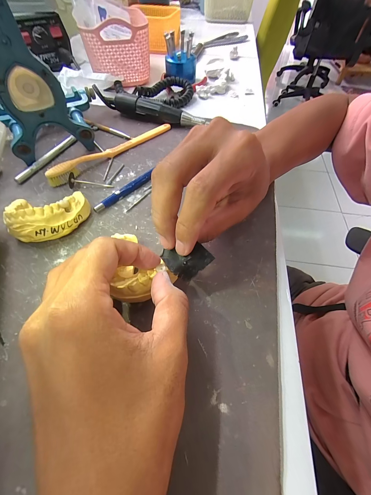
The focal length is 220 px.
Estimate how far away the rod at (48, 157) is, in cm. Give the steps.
Edge pixels: (16, 182), (75, 137)
Physical size parallel to the image plane ≈ 9.2 cm
Size in the image = √((75 − 16)² + (182 − 137)²) = 74 px
Distance from the camera = focal length × physical size ÷ size in the image = 220 × 9.2 ÷ 74 = 27.4 cm
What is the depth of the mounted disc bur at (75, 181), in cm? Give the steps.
Edge pixels: (69, 173), (112, 187)
Physical size parallel to the image plane ≈ 5.1 cm
Size in the image = √((112 − 69)² + (187 − 173)²) = 45 px
Distance from the camera = focal length × physical size ÷ size in the image = 220 × 5.1 ÷ 45 = 24.9 cm
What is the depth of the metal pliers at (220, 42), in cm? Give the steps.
Edge pixels: (192, 53), (247, 34)
Physical size parallel to the image plane ≈ 15.7 cm
Size in the image = √((247 − 192)² + (53 − 34)²) = 58 px
Distance from the camera = focal length × physical size ÷ size in the image = 220 × 15.7 ÷ 58 = 59.6 cm
